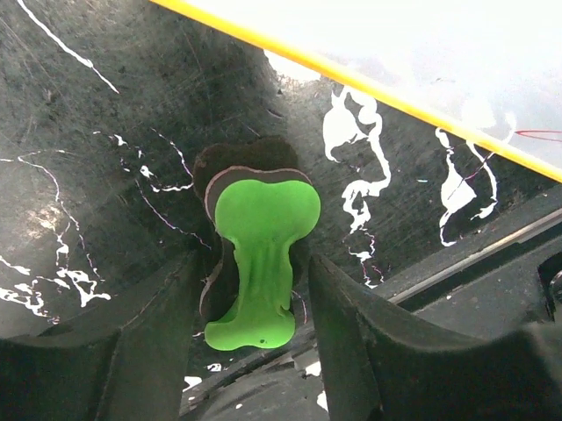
How far back from the lens is pixel (23, 296), in millimeters? Leave out the unit.
Answer: 141
How far back from the lens is pixel (361, 128), in millimeters? Leave out the unit.
Answer: 138
Find the real distance, not the image one, between pixel (324, 288) and pixel (361, 128). Report lengths in millimeters. Leave out the unit.
Answer: 61
Compare the depth of pixel (476, 286) and pixel (61, 197); which is closer to the camera?
Answer: pixel (61, 197)
From this vantage point, how far off is pixel (324, 288), in millimeters? Leave out the unit.
Answer: 112
How far apart, point to point, are pixel (476, 286) and pixel (419, 20), in millimeters? Leave out the unit.
Answer: 136
What's the camera's distance to pixel (419, 20), in millimeters? Leave out the unit.
Answer: 124
Length of the straight line joining pixel (23, 296) and pixel (36, 67), in millimeters? Leave out the unit.
Answer: 88
